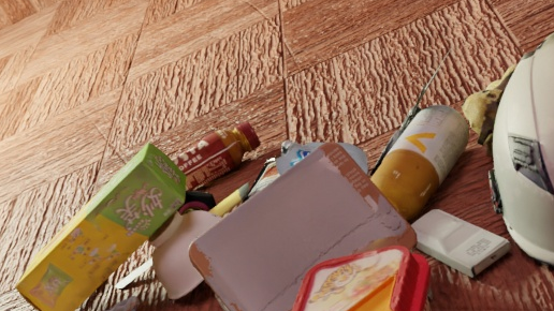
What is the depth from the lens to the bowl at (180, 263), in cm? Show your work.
Edge pixels: (199, 210), (172, 300)
Physical span across the view ~ 10.9 cm
Span in the image = sqrt((199 - 172)**2 + (300 - 210)**2) = 94 px
Focal length ~ 990 px
Distance = focal length * physical span / span in the image = 990 * 10.9 / 94 = 114.8 cm
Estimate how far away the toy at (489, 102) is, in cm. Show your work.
Edge pixels: (515, 64), (488, 151)
Physical span across the view ~ 10.1 cm
Span in the image = sqrt((515 - 488)**2 + (151 - 64)**2) = 91 px
Distance = focal length * physical span / span in the image = 990 * 10.1 / 91 = 109.9 cm
